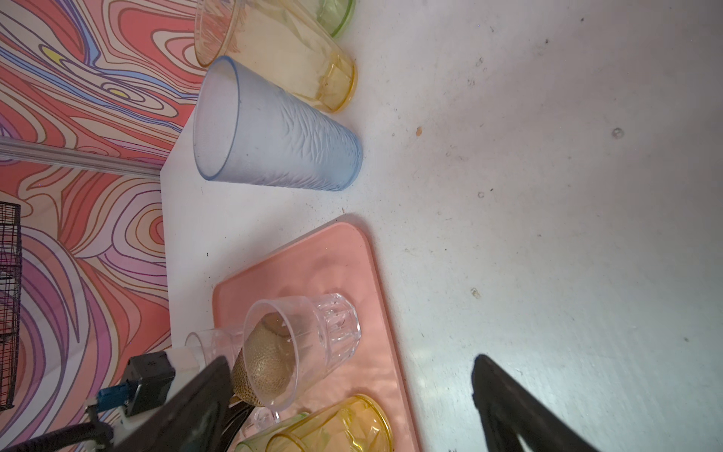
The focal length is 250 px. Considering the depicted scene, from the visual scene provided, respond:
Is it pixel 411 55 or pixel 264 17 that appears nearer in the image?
pixel 264 17

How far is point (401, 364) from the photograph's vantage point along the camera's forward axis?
0.233 m

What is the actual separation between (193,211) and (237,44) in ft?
1.676

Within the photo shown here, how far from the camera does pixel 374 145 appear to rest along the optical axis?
26.0 cm

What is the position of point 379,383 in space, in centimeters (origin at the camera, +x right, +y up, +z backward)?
(3.2, -14.3, -24.4)

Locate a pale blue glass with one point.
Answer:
(274, 125)

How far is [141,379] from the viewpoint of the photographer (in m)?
0.191

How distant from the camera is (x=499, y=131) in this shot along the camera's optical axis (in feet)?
0.611

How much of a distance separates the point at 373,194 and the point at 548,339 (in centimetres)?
17.2

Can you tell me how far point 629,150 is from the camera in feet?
0.469

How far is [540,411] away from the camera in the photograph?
0.214ft

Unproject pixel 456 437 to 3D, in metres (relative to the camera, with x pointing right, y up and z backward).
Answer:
(0.087, -0.157, -0.200)

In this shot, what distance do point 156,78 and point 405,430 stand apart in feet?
2.512

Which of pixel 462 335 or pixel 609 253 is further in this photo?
pixel 462 335

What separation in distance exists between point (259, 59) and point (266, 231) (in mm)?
236

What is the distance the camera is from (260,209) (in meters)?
0.402

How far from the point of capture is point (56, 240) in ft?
2.082
